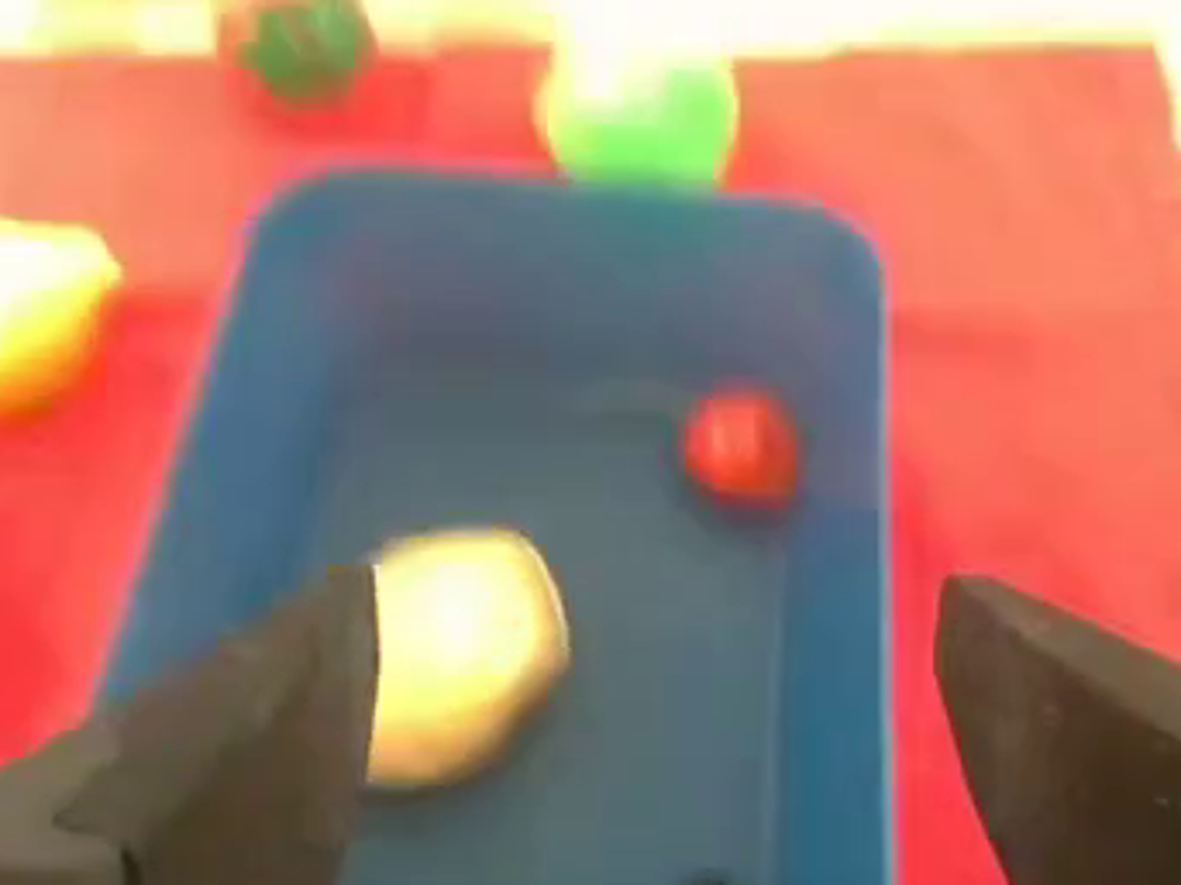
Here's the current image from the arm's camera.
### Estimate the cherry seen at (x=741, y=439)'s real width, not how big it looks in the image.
2.6 centimeters

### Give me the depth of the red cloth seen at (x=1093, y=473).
26.9 centimeters

